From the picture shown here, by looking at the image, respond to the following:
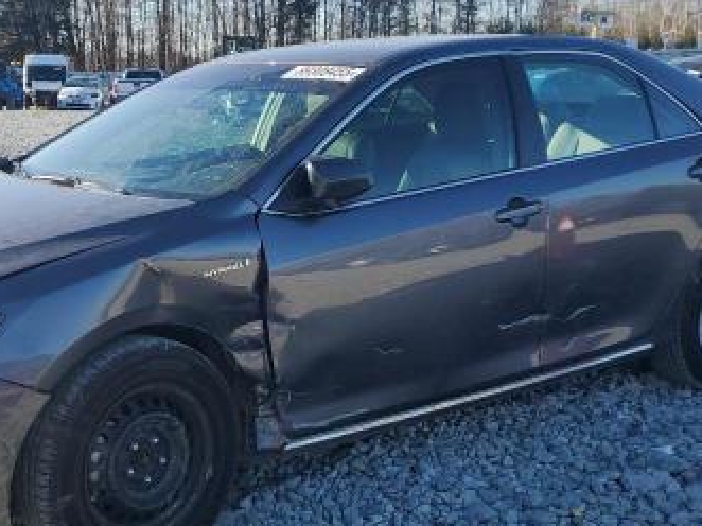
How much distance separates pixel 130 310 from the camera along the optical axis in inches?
123

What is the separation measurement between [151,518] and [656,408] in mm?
2525

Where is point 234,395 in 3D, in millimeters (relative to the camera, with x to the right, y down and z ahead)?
(-387, 439, 3422)

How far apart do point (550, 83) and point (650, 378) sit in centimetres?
157

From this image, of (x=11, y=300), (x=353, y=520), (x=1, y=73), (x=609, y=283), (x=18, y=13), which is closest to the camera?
(x=11, y=300)

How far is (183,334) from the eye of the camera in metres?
3.34

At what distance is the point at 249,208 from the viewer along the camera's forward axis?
3497 mm

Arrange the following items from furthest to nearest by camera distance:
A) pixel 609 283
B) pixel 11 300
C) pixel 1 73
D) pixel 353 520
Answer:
1. pixel 1 73
2. pixel 609 283
3. pixel 353 520
4. pixel 11 300

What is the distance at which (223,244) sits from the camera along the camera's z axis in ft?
11.1

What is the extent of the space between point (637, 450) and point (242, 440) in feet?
5.70

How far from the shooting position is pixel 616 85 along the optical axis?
4794mm

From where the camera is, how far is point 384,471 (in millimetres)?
4045

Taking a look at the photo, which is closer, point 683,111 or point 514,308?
point 514,308

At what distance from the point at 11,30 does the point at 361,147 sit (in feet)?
215

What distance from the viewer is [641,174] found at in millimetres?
4595

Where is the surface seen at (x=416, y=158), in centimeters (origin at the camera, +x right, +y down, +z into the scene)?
(24, -40, 400)

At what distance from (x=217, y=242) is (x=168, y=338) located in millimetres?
348

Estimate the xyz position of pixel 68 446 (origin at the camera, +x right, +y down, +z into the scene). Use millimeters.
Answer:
(-826, 537, 2982)

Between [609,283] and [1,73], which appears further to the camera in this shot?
[1,73]

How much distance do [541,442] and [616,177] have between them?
3.77 feet

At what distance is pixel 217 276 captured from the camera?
11.0ft

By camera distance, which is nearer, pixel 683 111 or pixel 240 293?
pixel 240 293

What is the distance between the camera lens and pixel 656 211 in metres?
4.63
